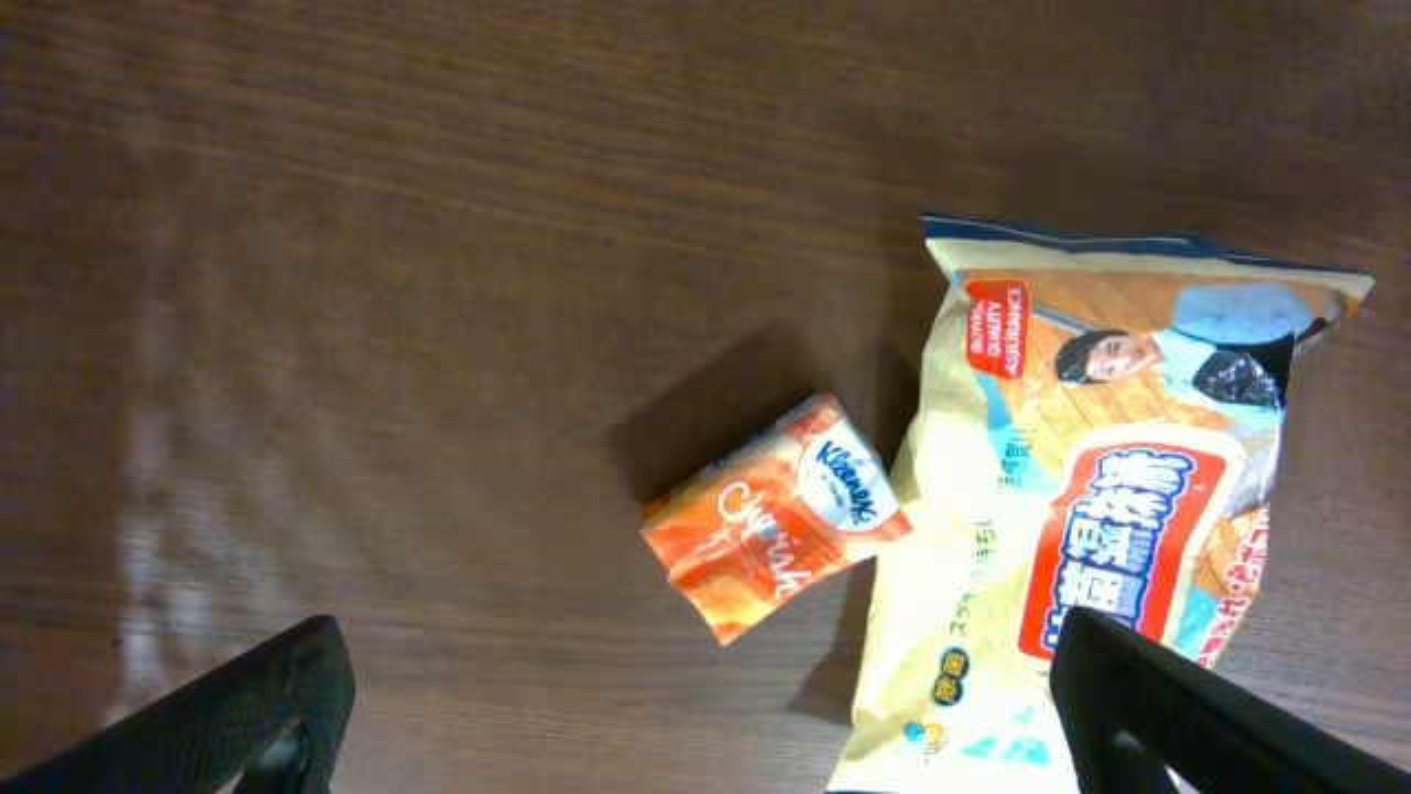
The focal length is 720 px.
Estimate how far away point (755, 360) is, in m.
0.25
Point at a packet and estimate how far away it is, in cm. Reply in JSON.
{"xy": [1090, 455], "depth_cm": 21.9}
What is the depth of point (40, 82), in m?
0.22
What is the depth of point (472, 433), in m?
0.25
